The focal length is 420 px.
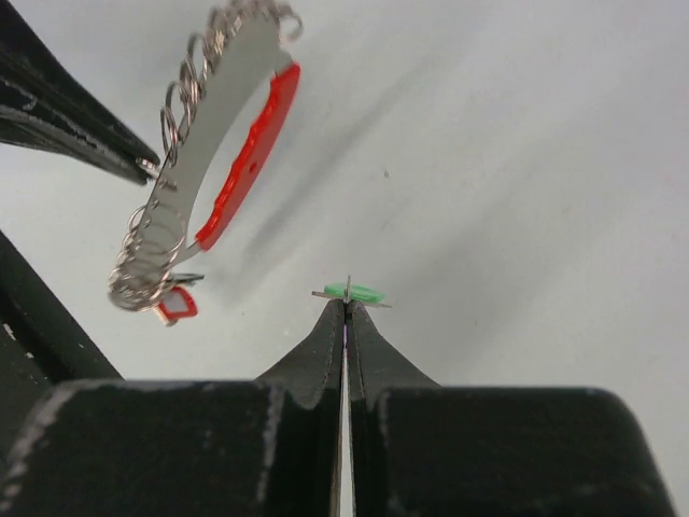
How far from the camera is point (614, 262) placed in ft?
0.971

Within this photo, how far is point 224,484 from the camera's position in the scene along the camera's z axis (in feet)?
0.098

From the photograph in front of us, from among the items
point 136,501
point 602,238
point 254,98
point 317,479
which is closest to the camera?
point 136,501

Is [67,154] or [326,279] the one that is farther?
[326,279]

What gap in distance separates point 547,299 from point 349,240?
14.7 centimetres

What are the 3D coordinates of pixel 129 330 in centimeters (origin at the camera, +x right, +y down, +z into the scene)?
(-16.5, 5.2, 31.5)

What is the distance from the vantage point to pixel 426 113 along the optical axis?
1.038ft

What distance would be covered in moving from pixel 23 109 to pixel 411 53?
0.271 metres

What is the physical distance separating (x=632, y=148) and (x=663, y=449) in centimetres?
21.1

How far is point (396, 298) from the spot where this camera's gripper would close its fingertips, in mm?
158

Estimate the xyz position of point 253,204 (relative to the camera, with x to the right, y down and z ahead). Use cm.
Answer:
(-7.2, -4.3, 31.7)

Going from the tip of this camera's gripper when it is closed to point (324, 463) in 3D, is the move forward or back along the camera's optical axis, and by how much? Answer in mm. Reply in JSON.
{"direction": "back", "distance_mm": 90}

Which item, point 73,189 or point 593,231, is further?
point 73,189

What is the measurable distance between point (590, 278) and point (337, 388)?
27.9 centimetres

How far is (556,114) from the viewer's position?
31.0 cm

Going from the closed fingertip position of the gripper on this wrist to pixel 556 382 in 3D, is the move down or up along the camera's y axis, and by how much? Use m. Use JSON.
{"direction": "down", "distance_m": 0.068}

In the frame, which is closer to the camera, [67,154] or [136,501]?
[136,501]

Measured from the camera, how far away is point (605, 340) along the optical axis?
0.954 ft

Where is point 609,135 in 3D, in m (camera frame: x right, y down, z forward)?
(0.191, -0.092, 0.305)

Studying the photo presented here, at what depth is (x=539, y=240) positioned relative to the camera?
0.301 m

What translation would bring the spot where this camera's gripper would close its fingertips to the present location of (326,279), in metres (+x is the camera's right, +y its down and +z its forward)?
(-0.015, -0.004, 0.159)

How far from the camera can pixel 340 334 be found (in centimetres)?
10.9

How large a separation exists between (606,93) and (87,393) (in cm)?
37.3

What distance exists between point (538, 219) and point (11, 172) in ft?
1.348

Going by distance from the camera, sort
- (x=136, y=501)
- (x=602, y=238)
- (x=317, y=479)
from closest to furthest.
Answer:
(x=136, y=501), (x=317, y=479), (x=602, y=238)

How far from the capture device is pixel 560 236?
11.82 inches

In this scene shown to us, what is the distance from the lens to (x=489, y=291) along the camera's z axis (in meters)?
0.300
